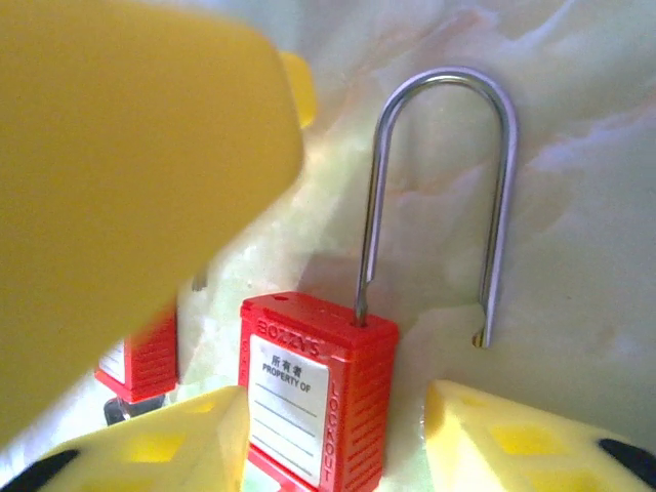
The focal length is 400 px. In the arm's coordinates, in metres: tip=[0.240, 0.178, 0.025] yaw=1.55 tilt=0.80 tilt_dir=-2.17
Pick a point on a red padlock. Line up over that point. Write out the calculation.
Red padlock: at (319, 401)
Where the gripper would land: (338, 403)
Gap right in the picture ≈ -0.004 m
Gap up in the picture ≈ 0.000 m
Picture right, in the arm's axes = (cos(yaw), sin(yaw)) = (cos(1.55), sin(1.55)) = (0.021, 1.000)
Picture up, in the arm's axes = (-sin(yaw), cos(yaw)) = (-1.000, 0.021)
Move = gap right × picture right + gap up × picture up = -0.004 × (0.021, 1.000) + 0.000 × (-1.000, 0.021) = (0.000, -0.004) m
Goal = tip + move = (0.240, 0.178) + (0.000, -0.004) = (0.240, 0.174) m
Length of the move = √(0.000² + (-0.004)²) = 0.004 m
Lined up already (within 0.02 m)? 0.004 < 0.02, so yes
